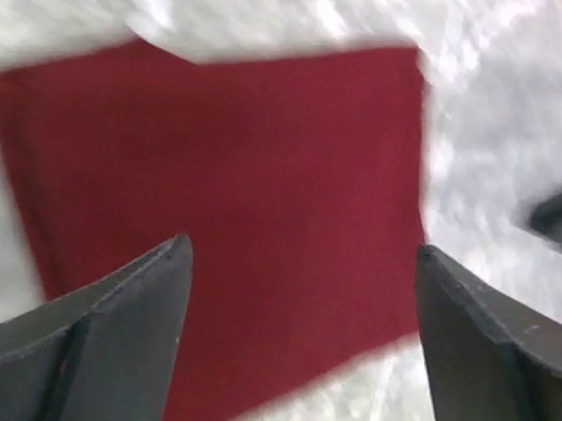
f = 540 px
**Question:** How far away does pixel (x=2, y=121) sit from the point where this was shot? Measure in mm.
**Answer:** 242

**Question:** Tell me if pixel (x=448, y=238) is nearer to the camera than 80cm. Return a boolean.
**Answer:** true

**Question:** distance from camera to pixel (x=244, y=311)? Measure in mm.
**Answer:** 317

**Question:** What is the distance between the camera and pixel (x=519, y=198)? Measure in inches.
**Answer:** 19.5

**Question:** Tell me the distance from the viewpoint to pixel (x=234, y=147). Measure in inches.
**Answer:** 11.8

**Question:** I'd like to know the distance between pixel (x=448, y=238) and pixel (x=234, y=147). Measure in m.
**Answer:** 0.223

